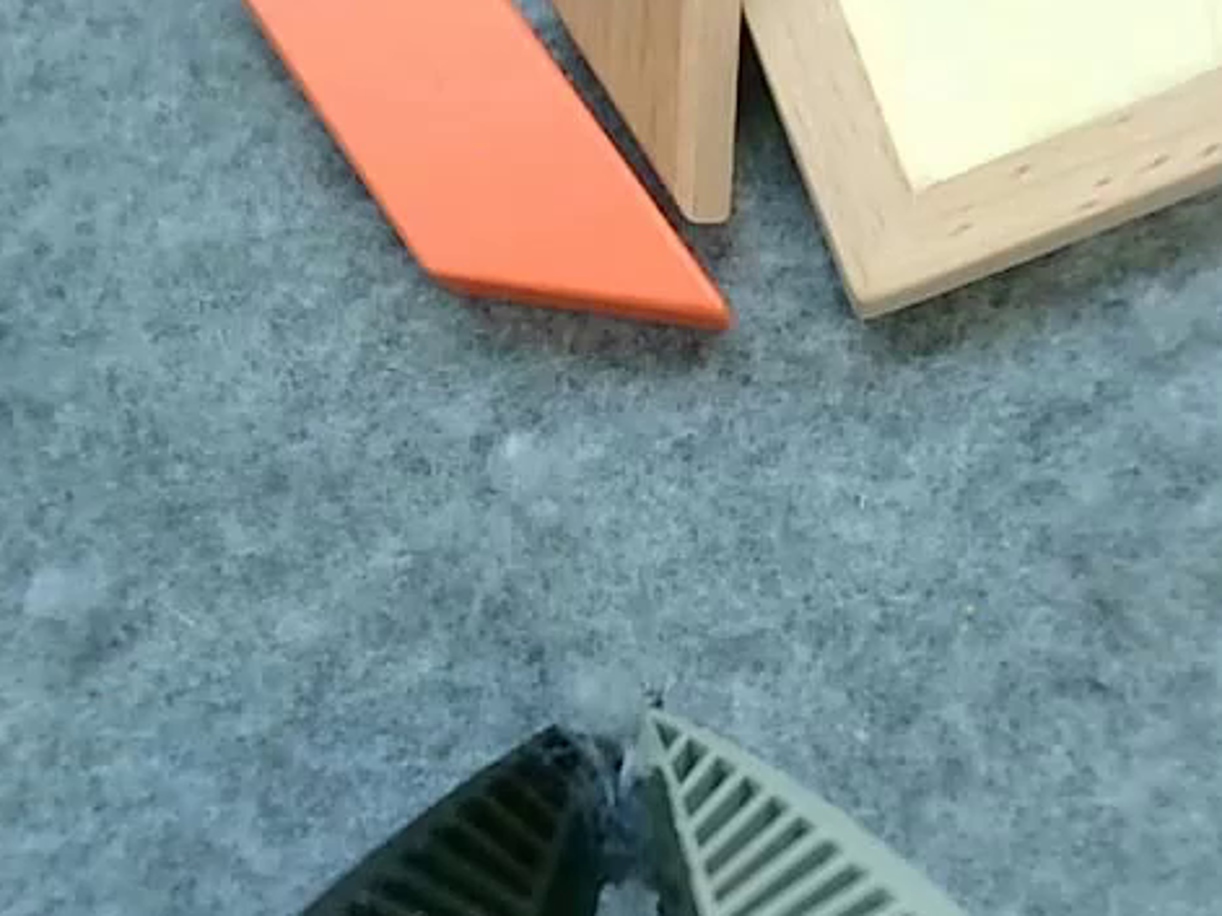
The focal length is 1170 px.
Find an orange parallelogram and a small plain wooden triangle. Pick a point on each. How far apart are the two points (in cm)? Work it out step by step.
Orange parallelogram: at (483, 156), depth ≈ 13.2 cm
Small plain wooden triangle: at (644, 1), depth ≈ 12.7 cm
Gap in the image plane ≈ 2.4 cm
Depth gap = 13.2 - 12.7 = 0.5 cm
Straight-line distance = √(gap in the image plane² + depth gap²) = √(2.4² + 0.5²) = 2.5 cm
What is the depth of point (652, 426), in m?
0.137
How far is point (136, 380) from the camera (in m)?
0.149
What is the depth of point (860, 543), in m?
0.132
